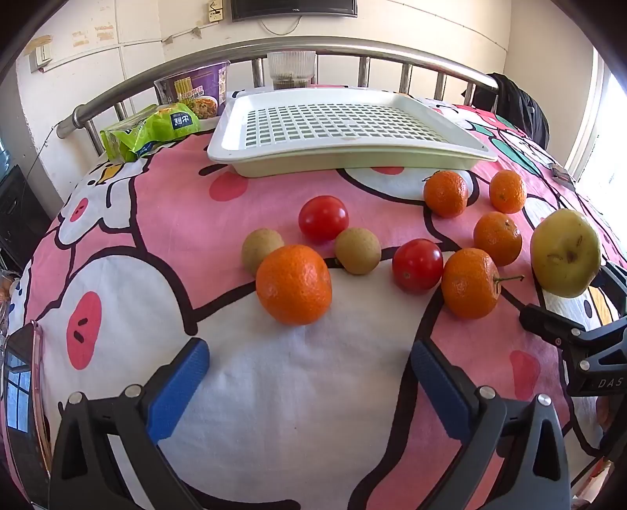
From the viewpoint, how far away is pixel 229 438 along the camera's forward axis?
0.084 metres

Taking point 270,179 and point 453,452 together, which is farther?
point 270,179

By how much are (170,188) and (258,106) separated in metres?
0.222

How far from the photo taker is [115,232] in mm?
162

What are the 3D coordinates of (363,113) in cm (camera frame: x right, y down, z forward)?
(8.0, -23.3, 29.8)

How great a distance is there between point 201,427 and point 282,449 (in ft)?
0.128

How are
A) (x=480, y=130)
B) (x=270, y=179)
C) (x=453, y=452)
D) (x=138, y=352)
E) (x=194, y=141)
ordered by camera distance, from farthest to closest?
1. (x=480, y=130)
2. (x=194, y=141)
3. (x=270, y=179)
4. (x=138, y=352)
5. (x=453, y=452)

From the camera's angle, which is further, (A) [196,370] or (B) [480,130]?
(B) [480,130]

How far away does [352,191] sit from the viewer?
189 millimetres

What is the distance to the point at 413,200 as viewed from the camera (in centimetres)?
18.4

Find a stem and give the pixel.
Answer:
[509,279]

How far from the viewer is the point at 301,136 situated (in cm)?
23.2

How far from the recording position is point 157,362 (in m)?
0.104

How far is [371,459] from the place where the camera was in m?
0.079

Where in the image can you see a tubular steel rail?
[165, 71]

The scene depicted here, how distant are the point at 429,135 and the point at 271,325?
12.63 inches

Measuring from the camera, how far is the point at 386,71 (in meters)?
0.486

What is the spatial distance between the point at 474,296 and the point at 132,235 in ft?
0.791

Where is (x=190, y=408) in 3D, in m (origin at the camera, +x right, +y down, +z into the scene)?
(-0.057, 0.066, 0.091)
